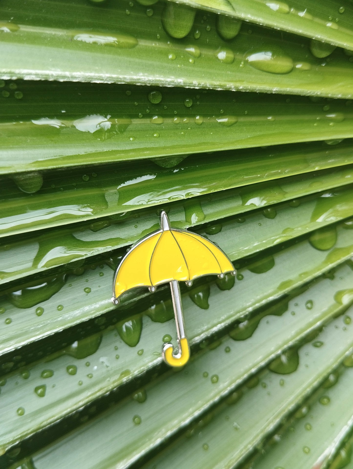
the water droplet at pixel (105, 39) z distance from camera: 51 millimetres
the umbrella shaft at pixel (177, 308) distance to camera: 65 millimetres
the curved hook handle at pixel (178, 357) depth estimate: 64 millimetres
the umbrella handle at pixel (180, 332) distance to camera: 64 millimetres
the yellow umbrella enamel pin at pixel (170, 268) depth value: 64 millimetres
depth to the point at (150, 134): 59 millimetres
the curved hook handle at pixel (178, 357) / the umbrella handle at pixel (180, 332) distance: 5 millimetres
